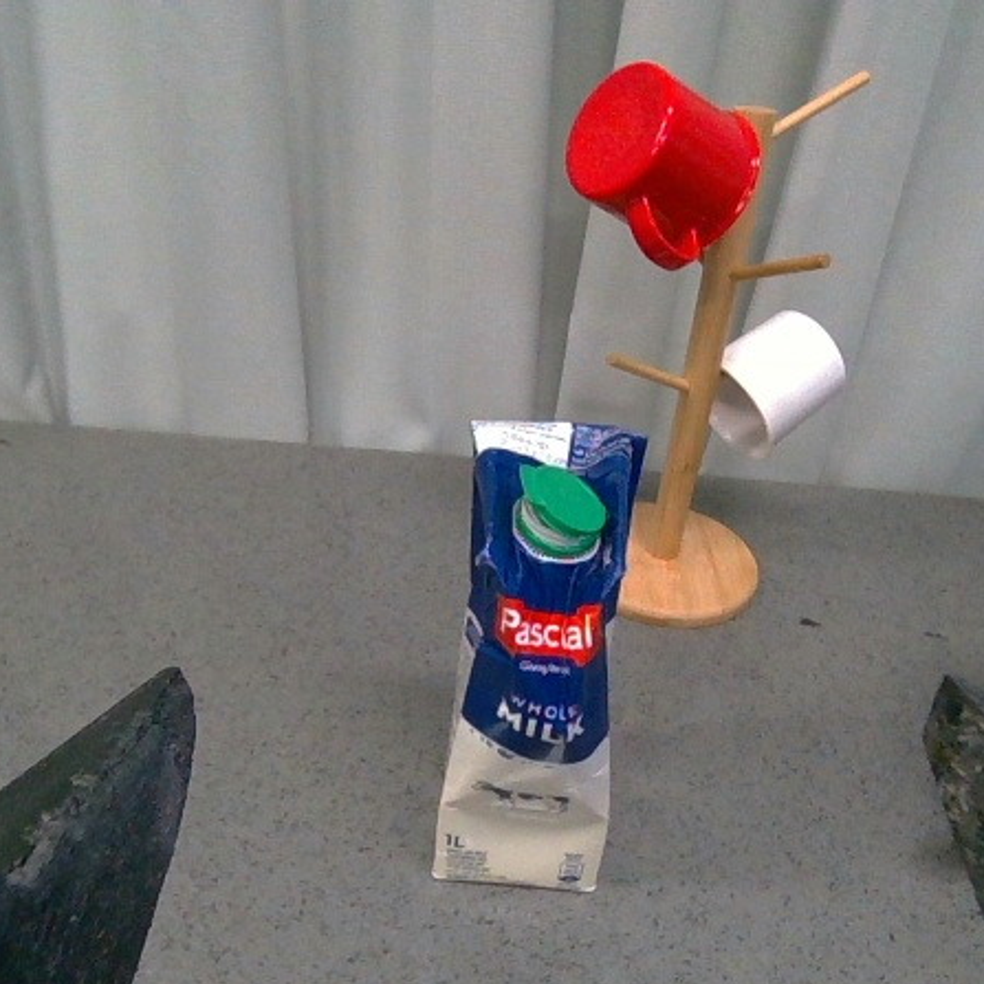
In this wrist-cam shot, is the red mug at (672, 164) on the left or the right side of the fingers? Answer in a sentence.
To reach the red mug at (672, 164), the hand has to go right.
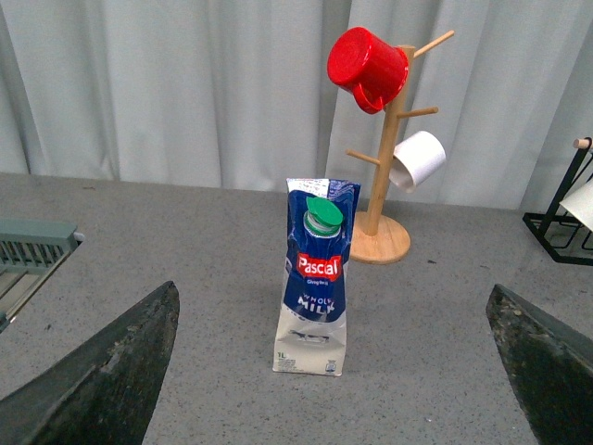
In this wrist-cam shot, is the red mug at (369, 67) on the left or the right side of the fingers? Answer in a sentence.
To reach the red mug at (369, 67), the hand has to go right.
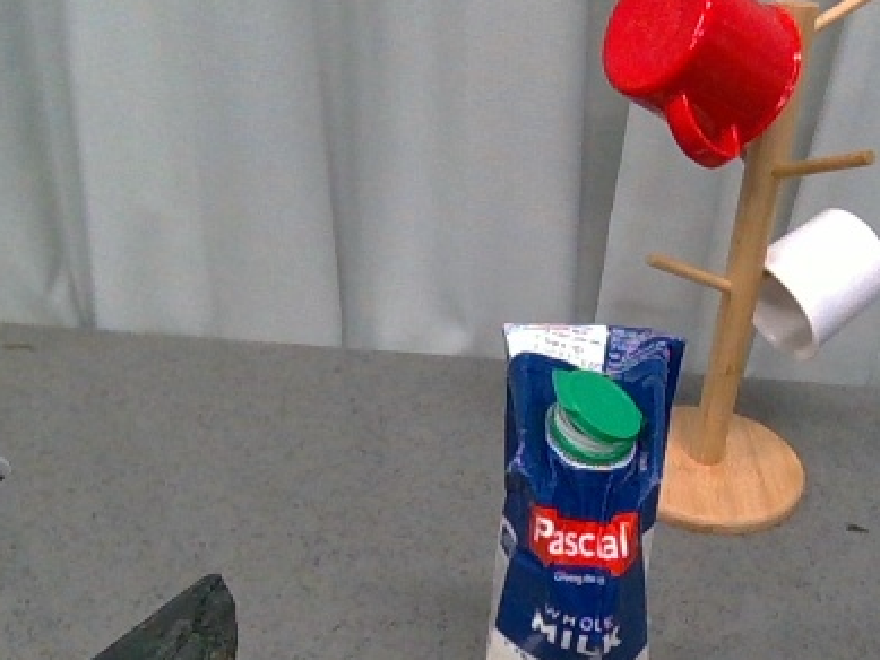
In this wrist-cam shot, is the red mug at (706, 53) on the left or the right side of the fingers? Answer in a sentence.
To reach the red mug at (706, 53), the hand has to go right.
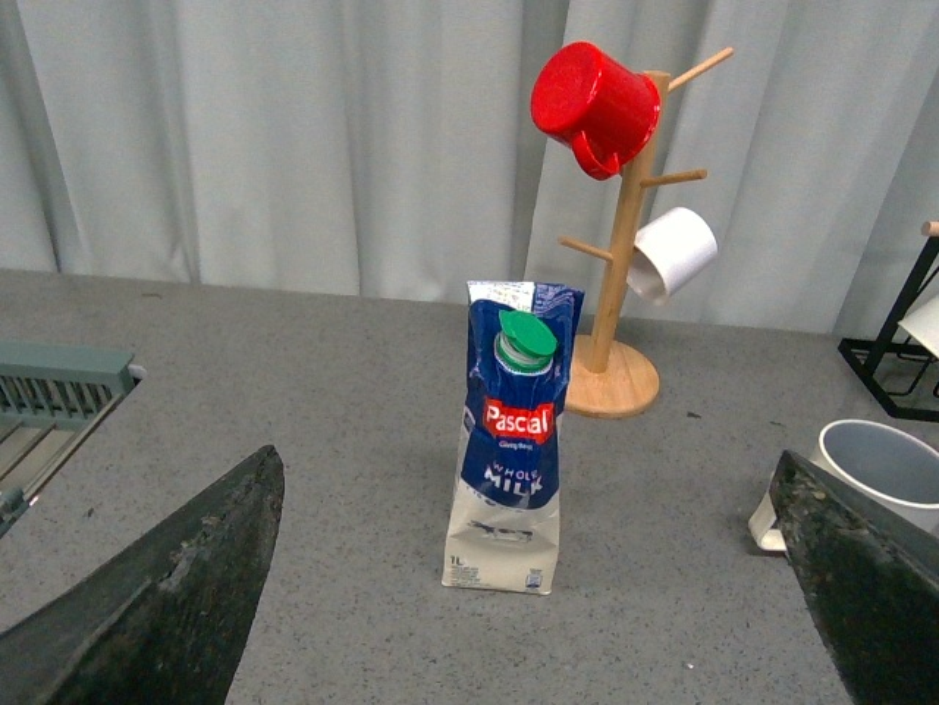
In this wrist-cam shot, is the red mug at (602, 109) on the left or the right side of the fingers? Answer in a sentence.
To reach the red mug at (602, 109), the hand has to go right.
